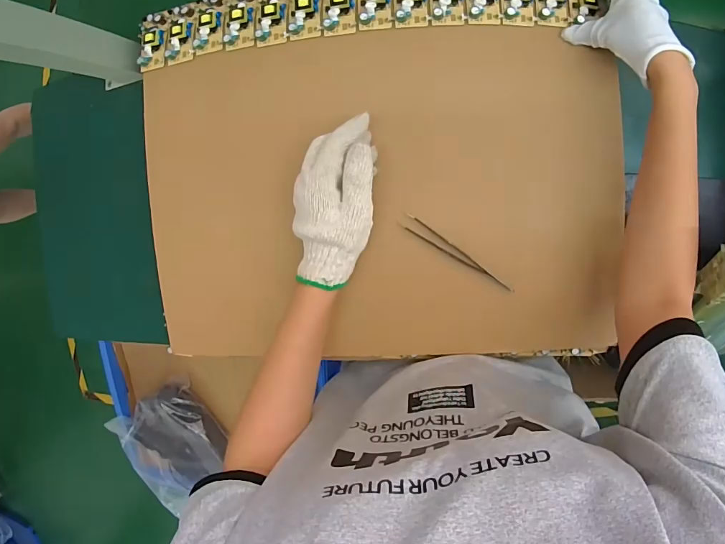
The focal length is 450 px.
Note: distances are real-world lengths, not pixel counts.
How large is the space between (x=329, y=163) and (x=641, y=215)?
255 mm

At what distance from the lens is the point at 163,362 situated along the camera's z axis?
81.6 centimetres

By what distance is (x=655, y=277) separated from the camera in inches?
11.15

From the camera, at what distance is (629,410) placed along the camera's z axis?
10.01 inches

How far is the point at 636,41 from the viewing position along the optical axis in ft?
0.900

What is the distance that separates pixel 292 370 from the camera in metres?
0.361

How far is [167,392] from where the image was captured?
0.758 metres

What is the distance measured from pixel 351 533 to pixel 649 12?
0.441 meters

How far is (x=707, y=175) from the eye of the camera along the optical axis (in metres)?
0.397

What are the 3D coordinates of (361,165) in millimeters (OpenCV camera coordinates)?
(-1, -85, 349)

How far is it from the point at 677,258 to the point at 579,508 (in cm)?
20.9

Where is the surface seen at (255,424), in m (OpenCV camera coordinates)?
(-0.088, 0.124, 0.340)

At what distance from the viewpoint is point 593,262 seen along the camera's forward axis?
39.4cm

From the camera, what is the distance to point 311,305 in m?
0.376

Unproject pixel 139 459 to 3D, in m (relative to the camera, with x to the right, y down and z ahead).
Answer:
(-0.480, 0.394, 0.798)

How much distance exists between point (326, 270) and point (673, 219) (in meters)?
0.289

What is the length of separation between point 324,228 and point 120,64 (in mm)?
299
